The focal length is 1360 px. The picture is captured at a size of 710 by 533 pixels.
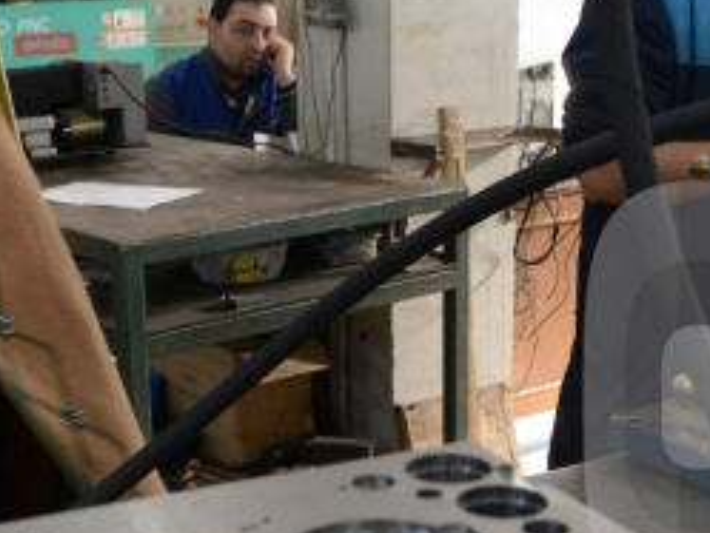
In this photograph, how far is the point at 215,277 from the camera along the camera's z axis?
7.20 ft

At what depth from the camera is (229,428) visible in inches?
105

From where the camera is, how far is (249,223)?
2.04 m

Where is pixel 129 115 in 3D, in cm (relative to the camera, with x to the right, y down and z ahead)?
(-43, -29, 257)

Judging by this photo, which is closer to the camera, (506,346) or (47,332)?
(47,332)

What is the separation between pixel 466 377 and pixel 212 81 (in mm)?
1129

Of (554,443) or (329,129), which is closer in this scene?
(554,443)

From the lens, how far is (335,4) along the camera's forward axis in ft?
8.71

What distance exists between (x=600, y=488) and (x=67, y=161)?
6.44ft

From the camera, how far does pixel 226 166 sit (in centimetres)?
255

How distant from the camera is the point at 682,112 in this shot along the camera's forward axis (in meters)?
0.64

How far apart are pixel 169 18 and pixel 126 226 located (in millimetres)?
1716

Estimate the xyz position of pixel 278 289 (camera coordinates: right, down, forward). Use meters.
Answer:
(-0.12, 0.04, 2.20)

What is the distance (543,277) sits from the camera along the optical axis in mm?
3533

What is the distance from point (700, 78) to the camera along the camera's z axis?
1.32 metres

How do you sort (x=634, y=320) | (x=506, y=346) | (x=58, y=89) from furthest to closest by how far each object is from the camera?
1. (x=506, y=346)
2. (x=58, y=89)
3. (x=634, y=320)

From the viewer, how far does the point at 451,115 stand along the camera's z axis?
8.74 ft

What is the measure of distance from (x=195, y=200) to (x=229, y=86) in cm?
106

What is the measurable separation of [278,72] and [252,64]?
79mm

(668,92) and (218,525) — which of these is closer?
(218,525)

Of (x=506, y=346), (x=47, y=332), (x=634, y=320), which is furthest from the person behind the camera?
(x=506, y=346)

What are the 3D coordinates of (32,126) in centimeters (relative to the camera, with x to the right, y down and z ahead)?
(-59, -25, 245)

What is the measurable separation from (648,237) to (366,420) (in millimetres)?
2336
